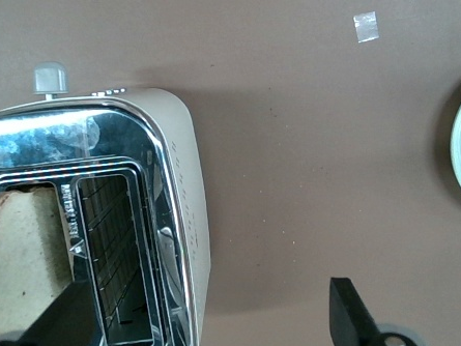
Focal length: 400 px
**Question:** Suppose the image is cut in two down the middle and only the right piece is saved. Is the toaster in the saved piece?
**Answer:** No

**Question:** Which edge of the toaster, right or left as the camera sees it, should a person grab to hold it at the end farthest from the gripper?
**Answer:** Left

